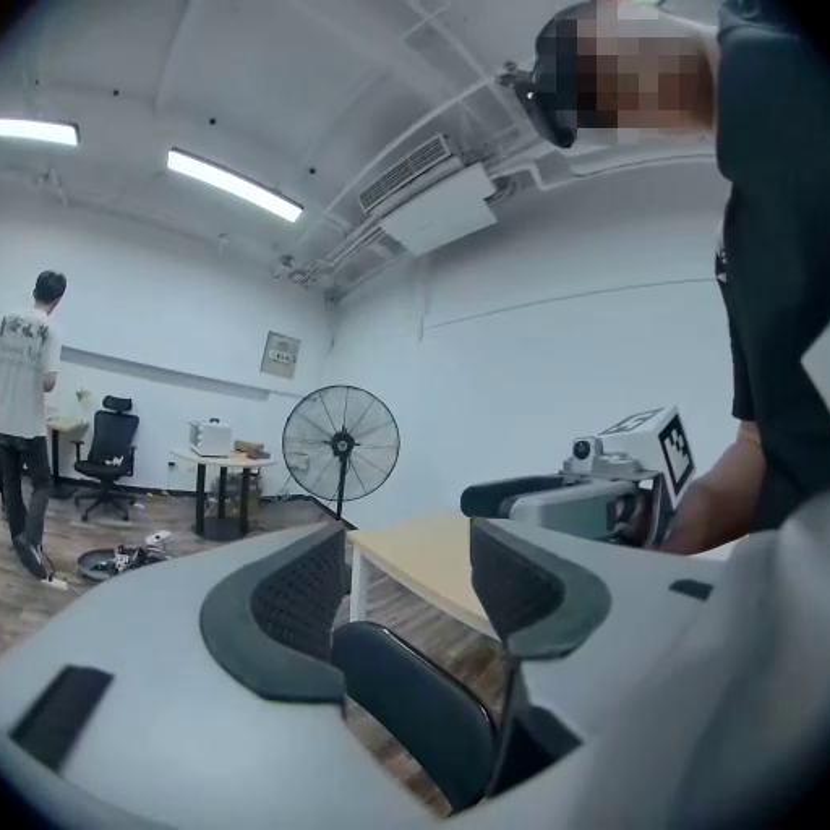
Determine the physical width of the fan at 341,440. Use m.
about 0.797 meters
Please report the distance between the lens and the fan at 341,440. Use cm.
about 164.5 centimeters
